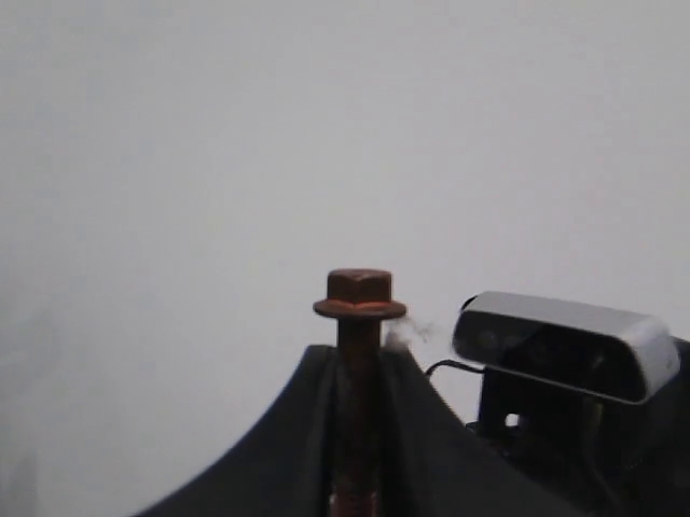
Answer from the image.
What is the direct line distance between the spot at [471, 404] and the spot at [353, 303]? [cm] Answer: 61.7 cm.
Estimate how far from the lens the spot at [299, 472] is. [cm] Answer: 7.0 cm.
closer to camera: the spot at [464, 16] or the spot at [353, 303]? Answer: The spot at [353, 303].
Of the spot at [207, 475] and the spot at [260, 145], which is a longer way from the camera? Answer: The spot at [260, 145].
